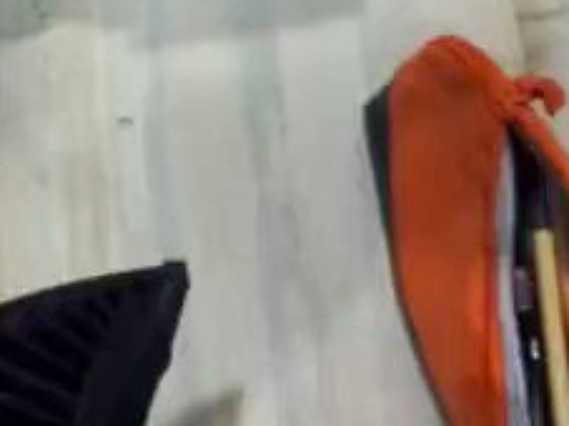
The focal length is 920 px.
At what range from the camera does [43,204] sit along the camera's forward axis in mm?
492

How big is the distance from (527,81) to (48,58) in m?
0.257

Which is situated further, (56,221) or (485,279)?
(56,221)

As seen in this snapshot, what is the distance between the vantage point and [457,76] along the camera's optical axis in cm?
42.6

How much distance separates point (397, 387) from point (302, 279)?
0.075 m

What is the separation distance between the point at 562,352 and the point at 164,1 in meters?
0.284

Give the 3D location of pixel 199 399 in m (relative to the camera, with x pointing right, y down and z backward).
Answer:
(-0.042, 0.095, -0.473)

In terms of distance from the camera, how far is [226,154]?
0.497 metres

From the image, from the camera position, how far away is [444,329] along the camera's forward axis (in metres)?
0.428

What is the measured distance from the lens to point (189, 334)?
0.479 m

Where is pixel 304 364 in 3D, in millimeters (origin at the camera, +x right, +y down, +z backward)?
(11, 78, -476)

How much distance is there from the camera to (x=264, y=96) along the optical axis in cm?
50.4

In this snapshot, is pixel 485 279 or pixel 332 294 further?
pixel 332 294

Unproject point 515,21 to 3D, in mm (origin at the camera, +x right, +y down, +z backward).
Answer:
(132, -110, -513)

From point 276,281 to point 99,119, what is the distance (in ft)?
0.422

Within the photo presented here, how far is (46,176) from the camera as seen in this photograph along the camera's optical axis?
49.4 cm

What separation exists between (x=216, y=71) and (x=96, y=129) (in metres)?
0.071

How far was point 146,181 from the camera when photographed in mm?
494

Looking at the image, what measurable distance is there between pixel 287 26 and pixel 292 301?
15.3 cm

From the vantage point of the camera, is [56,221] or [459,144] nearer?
[459,144]

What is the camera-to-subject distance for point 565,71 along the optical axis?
0.508 m
